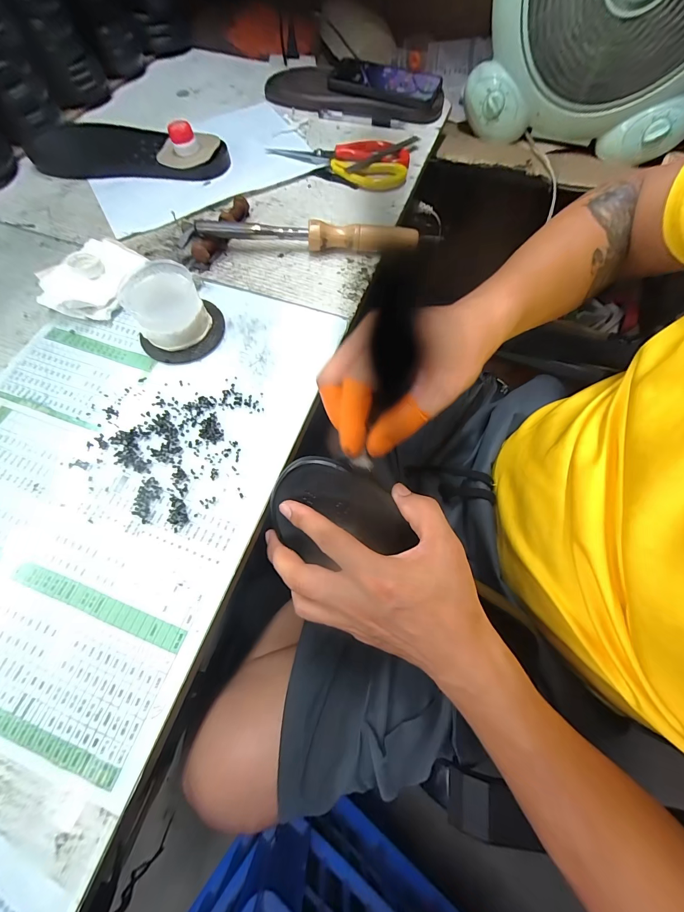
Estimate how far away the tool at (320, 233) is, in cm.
37.6
